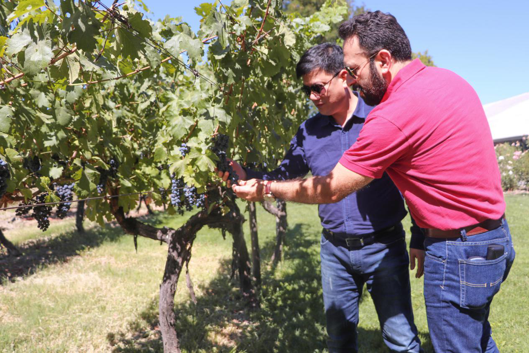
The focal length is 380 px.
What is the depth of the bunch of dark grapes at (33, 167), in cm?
261.9
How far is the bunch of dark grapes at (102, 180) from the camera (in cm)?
296.7
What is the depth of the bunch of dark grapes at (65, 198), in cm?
276.0
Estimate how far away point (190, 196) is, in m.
2.57
